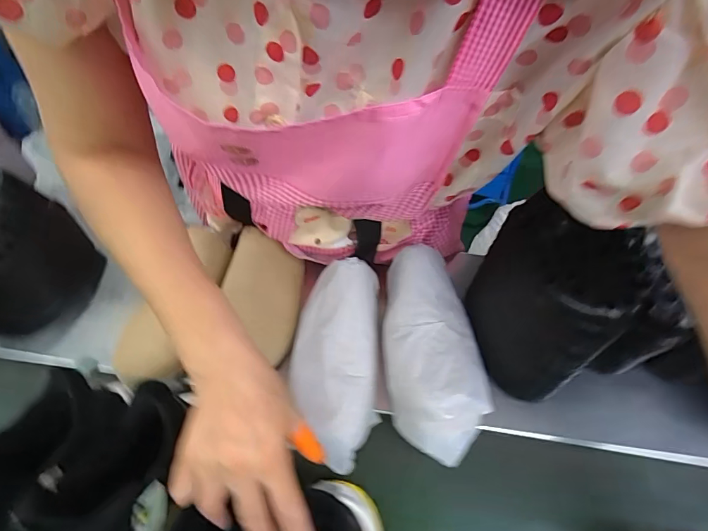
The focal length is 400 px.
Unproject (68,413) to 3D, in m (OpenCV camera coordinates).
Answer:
(-0.265, 0.137, 0.373)

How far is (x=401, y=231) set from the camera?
0.472m

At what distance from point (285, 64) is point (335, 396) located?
0.317 m

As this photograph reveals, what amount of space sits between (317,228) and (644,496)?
46.2 cm

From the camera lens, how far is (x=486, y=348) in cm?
44.5

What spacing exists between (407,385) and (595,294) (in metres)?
0.192

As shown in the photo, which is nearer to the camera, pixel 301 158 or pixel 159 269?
pixel 301 158

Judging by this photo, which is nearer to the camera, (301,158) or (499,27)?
(499,27)

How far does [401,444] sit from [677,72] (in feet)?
1.788

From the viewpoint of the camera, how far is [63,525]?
27.7cm

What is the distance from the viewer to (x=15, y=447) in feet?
1.139

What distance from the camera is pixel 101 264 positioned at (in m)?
0.576

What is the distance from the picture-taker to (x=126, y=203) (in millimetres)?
312

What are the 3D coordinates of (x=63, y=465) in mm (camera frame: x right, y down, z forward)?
(-250, 172, 346)

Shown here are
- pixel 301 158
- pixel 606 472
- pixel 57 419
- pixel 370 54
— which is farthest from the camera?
pixel 606 472

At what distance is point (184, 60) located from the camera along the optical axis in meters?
0.229

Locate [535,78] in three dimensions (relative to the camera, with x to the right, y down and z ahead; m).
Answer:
(0.098, -0.101, 0.218)

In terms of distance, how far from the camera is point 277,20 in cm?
19.6

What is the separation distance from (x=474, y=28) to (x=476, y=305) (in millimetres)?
328

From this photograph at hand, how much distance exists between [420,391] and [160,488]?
0.244m

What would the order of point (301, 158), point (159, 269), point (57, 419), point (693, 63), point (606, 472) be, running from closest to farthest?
point (693, 63)
point (301, 158)
point (159, 269)
point (57, 419)
point (606, 472)

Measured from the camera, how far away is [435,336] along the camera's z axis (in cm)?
43.2

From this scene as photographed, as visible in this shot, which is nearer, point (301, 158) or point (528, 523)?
point (301, 158)
